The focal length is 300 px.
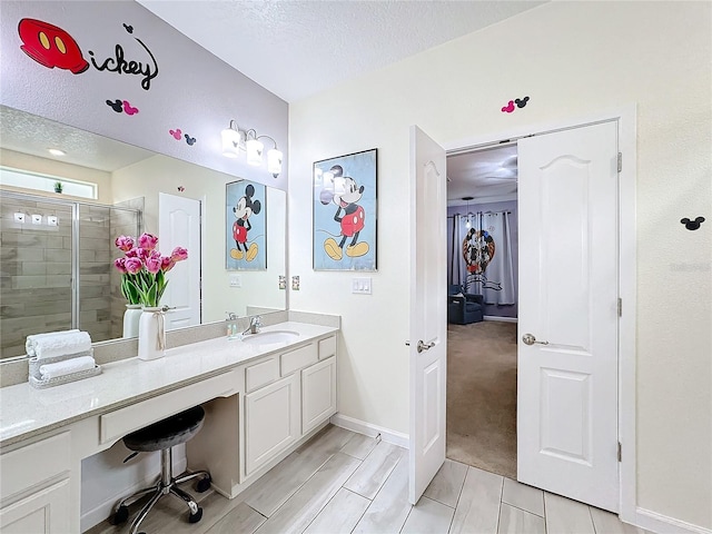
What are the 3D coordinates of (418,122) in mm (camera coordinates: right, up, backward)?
(454, 1041, -2184)

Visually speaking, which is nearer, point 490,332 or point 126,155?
point 126,155

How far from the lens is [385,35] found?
1.99m

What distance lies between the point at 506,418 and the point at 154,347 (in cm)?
275

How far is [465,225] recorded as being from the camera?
23.6ft

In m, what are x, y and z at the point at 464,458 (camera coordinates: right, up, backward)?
(0.75, -1.33, -2.10)

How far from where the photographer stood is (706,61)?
1424 mm

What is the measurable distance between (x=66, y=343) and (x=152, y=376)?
1.34 ft

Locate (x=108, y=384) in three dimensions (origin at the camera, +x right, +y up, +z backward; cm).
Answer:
(-111, -53, -135)

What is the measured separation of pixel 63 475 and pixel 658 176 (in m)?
2.85

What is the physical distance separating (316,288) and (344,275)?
309 millimetres

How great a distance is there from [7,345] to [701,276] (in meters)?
3.19

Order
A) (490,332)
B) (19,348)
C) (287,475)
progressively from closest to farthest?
(19,348), (287,475), (490,332)

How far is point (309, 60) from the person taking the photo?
87.6 inches

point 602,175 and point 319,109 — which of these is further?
point 319,109

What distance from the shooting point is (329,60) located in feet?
7.31

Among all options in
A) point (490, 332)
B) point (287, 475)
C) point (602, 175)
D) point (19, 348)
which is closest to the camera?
point (19, 348)

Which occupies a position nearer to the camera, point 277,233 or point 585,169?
point 585,169

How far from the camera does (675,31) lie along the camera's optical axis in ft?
4.84

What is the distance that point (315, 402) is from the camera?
89.7 inches

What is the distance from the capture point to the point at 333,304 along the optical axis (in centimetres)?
257

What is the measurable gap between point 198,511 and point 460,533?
1331 millimetres

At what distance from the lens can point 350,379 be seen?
250 centimetres
